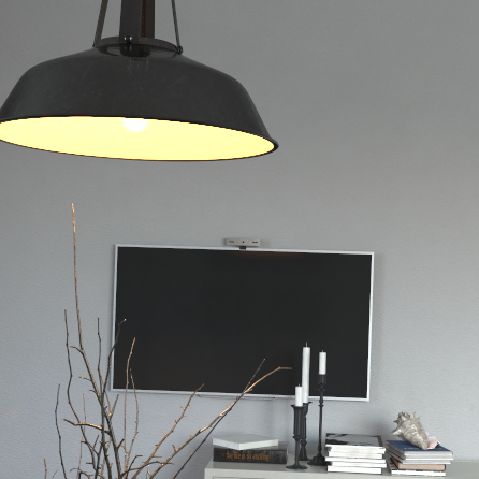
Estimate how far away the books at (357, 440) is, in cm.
357.2
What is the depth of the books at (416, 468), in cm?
356.4
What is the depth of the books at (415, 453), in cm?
356.3
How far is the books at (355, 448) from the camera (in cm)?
356.9
